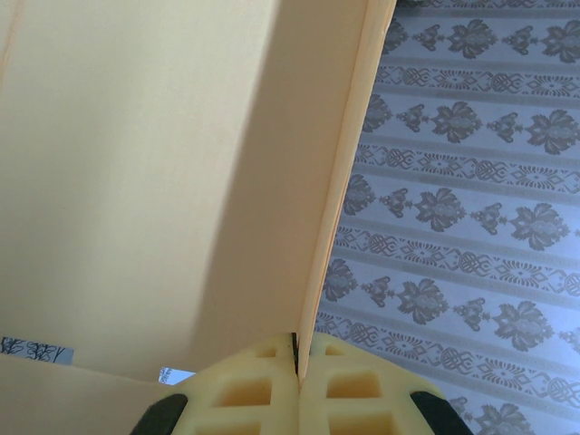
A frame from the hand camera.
Of the two, the point at (559, 333) and the point at (205, 393), the farther is the point at (559, 333).
The range from the camera to the point at (401, 85) is 585mm.
Measured from the camera, the point at (511, 401) is 479mm away.
The range from the camera to the point at (439, 227) is 537mm.
